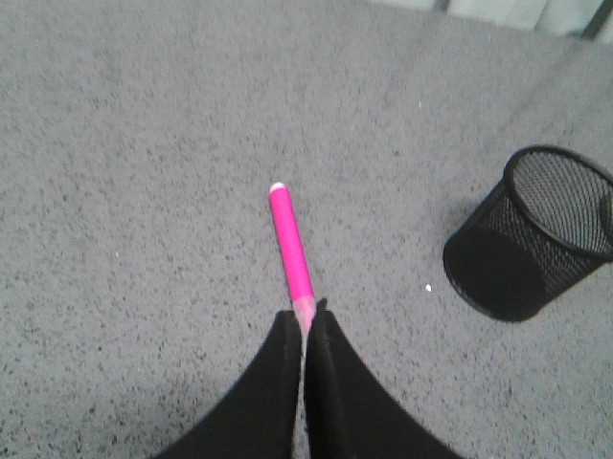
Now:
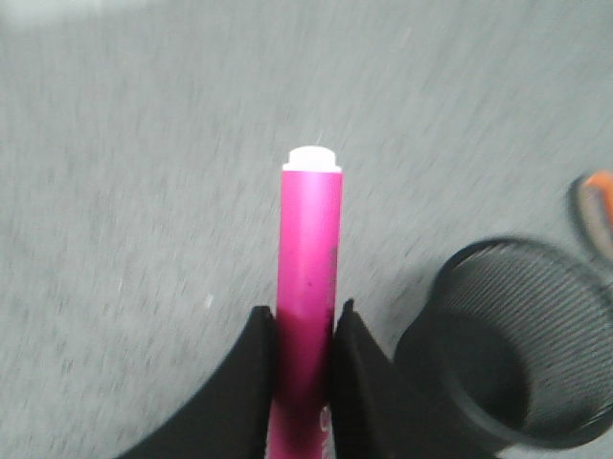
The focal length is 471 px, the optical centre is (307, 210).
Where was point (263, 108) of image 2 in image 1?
[386, 73]
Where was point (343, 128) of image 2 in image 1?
[440, 105]
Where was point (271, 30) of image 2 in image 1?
[403, 32]
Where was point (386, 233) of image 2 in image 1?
[456, 174]
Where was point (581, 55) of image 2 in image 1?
out of view
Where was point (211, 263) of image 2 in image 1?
[327, 144]
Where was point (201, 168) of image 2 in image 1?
[334, 90]
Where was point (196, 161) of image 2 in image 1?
[331, 85]
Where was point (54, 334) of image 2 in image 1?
[212, 140]
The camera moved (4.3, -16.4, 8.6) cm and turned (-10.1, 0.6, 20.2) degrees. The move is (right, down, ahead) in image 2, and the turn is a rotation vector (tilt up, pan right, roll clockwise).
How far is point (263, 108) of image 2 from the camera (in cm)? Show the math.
Same point in image 1: (386, 73)
Lens distortion: small
With the camera's turn undone = (386, 73) rotated by (10.1, -0.6, -20.2) degrees = (316, -41)
Parallax in y = -41 − 108 = -149 px
Pixels from centre = -41 − 210 = -251 px
Depth = (focal length × move down − pixels from centre × move ahead) / parallax = (471 × (-16.4) − (-251) × 8.6) / (-149) = (-7724.4 − (-2158.6)) / (-149) = -5565.8 / (-149) = 37.4 cm
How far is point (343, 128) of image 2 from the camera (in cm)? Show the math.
Same point in image 1: (440, 105)
Lens distortion: small
With the camera's turn undone = (440, 105) rotated by (10.1, -0.6, -20.2) degrees = (381, -27)
Parallax in y = -27 − 128 = -155 px
Pixels from centre = -27 − 210 = -237 px
Depth = (focal length × move down − pixels from centre × move ahead) / parallax = (471 × (-16.4) − (-237) × 8.6) / (-155) = (-7724.4 − (-2038.2)) / (-155) = -5686.2 / (-155) = 36.7 cm
